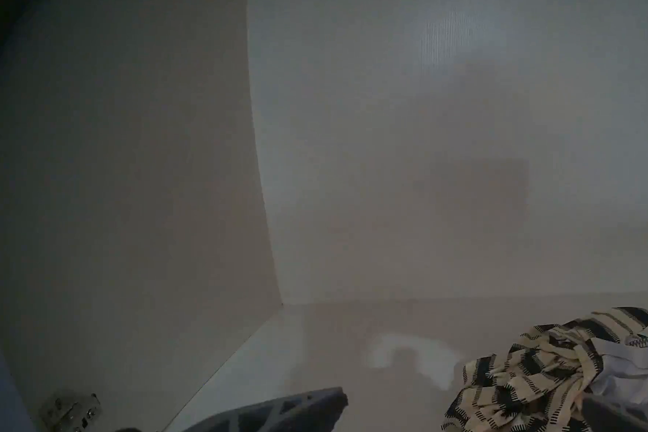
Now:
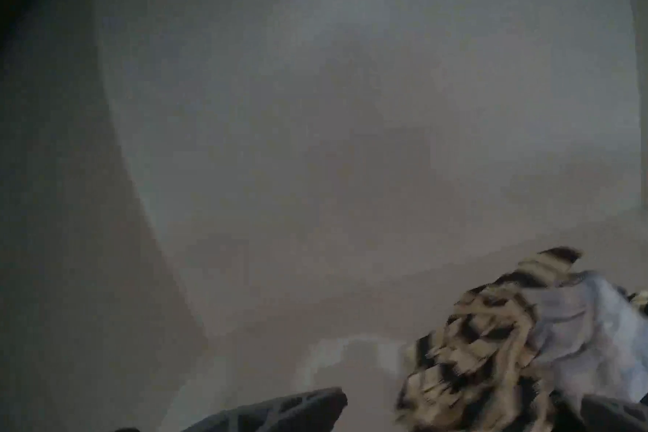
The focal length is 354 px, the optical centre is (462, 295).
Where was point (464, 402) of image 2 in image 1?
[512, 427]
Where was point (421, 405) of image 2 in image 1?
[472, 418]
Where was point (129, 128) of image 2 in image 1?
[264, 99]
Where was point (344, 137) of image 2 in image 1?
[454, 157]
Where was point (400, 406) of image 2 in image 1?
[450, 414]
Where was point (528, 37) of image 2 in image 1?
[647, 100]
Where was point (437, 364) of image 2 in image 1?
[494, 385]
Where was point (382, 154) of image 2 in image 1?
[485, 181]
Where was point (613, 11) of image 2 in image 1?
out of view
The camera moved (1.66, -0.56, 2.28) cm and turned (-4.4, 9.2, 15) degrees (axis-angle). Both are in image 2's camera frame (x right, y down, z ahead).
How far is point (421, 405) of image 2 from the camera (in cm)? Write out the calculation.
Same point in image 1: (472, 418)
Lens distortion: small
With the camera's turn undone = (472, 418) rotated by (4.4, -9.2, -15) degrees = (443, 389)
Shift in x = 443 − 421 = 22 px
Pixels from centre = 443 − 462 = -19 px
Depth = (focal length × move right − pixels from centre × move ahead) / shift = (354 × 1.66 − (-19) × 2.28) / 22 = (587.64 − (-43.32)) / 22 = 630.96 / 22 = 28.7 cm
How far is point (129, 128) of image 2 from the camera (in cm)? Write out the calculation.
Same point in image 1: (264, 99)
Lens distortion: too large to triangulate
Depth ≈ 44.7 cm
